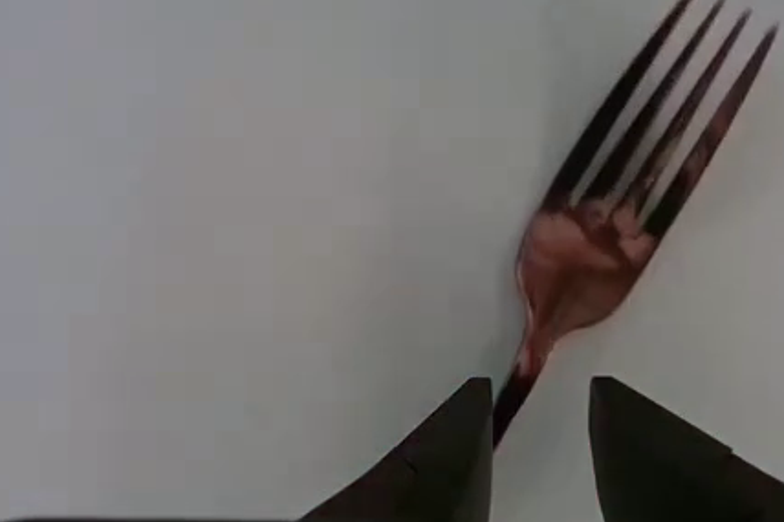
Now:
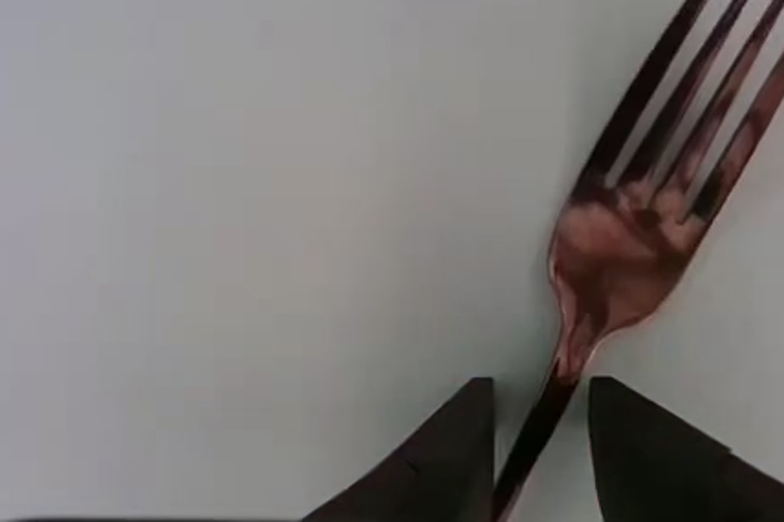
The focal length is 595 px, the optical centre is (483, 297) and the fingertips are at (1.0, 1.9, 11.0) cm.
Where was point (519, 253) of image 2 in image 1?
[491, 257]
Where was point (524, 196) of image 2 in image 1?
[498, 205]
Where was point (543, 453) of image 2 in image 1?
[507, 440]
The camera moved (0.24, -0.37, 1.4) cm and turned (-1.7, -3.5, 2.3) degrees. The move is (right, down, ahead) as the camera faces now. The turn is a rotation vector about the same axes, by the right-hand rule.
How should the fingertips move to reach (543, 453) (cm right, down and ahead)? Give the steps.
Match in image 1: (507, 440)
Lens distortion: small
Corrected for the turn = (507, 440) rotated by (1.7, 3.5, -2.3) degrees = (549, 420)
Disparity in y = 420 - 453 = -33 px
Pixels from centre = 420 - 297 = 123 px
Depth = (focal length * move down - pixels from centre * move ahead) / disparity = (595 * (-0.37) - 123 * 1.4) / (-33) = (-220.15 - 172.2) / (-33) = -392.35 / (-33) = 11.9 cm
Right of the camera = (x - centre x) * depth / focal length = (543 - 483) * 11.9 / 595 = 1.2 cm
Down from the camera = (y - centre y) * depth / focal length = (453 - 297) * 11.9 / 595 = 3.1 cm
Offset = (right, down, depth) - fingertips = (1.2, 3.1, 11.9) - (1.0, 1.9, 11.0) = (0.2, 1.2, 0.9) cm
Between the fingers? maybe
